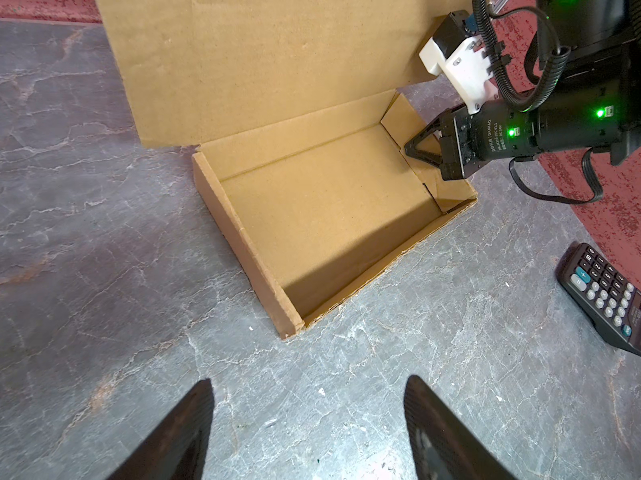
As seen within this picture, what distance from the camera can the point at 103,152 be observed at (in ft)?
0.792

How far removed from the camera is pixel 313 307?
0.866 ft

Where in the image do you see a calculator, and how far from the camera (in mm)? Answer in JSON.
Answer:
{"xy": [619, 303], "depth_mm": 418}

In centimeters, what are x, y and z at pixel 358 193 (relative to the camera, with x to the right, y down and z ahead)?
(4.6, -5.4, 33.6)

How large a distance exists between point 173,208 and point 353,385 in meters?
0.227

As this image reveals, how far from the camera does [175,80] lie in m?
0.160

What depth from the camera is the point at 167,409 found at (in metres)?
0.193

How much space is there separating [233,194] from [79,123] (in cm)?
15.2

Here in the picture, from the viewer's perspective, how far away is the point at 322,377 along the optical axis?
24.3 cm

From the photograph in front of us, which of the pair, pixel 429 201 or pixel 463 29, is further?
pixel 429 201

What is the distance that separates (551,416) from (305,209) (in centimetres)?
35.8

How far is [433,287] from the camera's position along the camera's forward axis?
0.329 m

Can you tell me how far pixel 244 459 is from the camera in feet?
0.655

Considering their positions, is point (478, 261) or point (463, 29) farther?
point (478, 261)

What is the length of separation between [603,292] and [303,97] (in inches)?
19.68

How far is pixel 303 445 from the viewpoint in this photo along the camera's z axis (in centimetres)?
21.8

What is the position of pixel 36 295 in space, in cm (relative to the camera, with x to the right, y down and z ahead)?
(-20.7, 3.8, 18.7)

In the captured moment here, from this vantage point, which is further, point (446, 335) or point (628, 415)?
point (628, 415)
